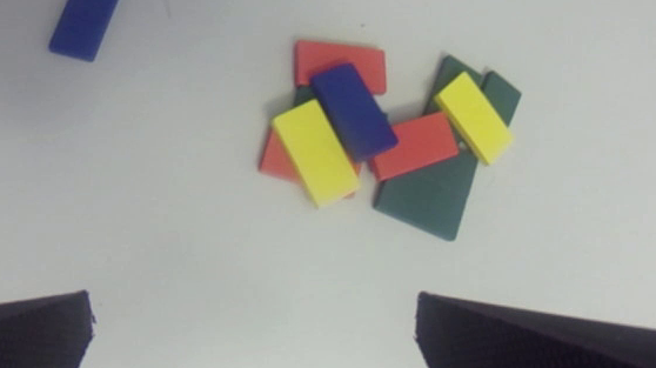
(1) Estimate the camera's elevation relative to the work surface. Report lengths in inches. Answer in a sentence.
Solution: The lens's height over the work surface is 8.8 inches.
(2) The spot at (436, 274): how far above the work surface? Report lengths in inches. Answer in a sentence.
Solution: The spot at (436, 274) is 0.0 inches above the work surface.
